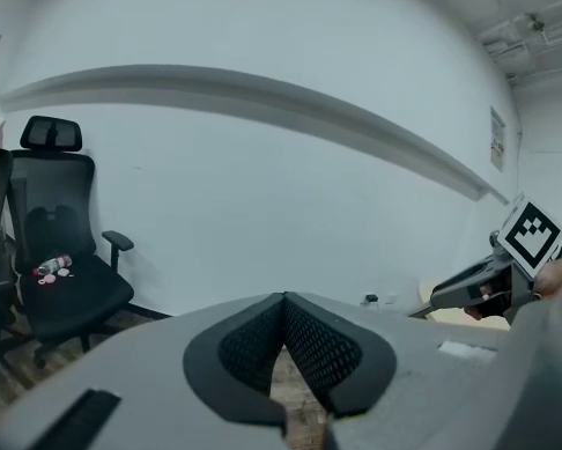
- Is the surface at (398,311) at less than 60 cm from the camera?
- nope
